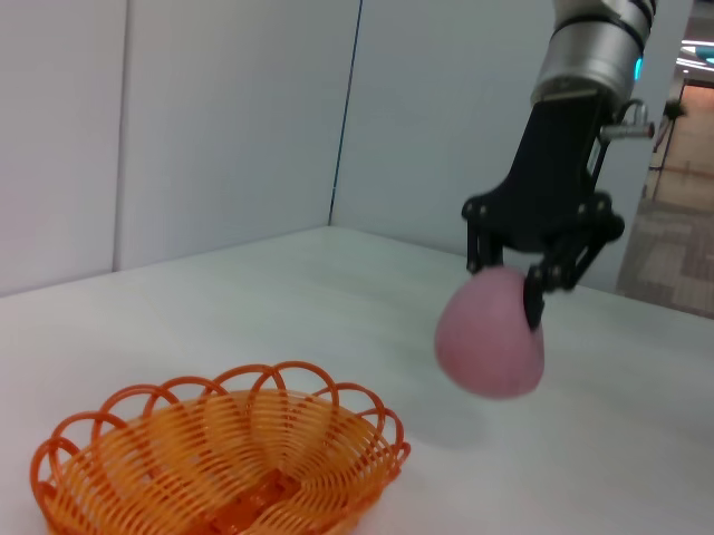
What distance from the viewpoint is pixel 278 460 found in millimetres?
309

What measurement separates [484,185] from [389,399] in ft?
1.456

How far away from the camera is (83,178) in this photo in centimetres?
53.7

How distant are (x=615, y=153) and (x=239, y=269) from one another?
1.401 ft

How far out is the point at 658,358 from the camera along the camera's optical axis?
22.79 inches

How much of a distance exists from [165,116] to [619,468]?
449mm

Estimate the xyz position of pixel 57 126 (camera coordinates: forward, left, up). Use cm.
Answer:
(50.5, 21.5, 10.6)

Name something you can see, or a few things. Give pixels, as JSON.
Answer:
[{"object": "basket", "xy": [218, 461]}, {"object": "peach", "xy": [490, 336]}]

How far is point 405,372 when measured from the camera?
1.557ft

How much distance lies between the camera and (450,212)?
0.836 meters

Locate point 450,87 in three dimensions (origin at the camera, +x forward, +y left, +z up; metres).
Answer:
(0.803, -0.118, 0.216)

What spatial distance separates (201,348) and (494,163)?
46.8 centimetres

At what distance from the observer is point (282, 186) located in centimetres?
78.0

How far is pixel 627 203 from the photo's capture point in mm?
756

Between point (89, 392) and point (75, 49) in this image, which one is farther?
point (75, 49)

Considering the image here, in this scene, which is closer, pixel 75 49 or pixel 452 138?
pixel 75 49

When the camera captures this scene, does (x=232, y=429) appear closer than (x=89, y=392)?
Yes

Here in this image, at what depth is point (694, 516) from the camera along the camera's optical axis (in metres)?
0.353
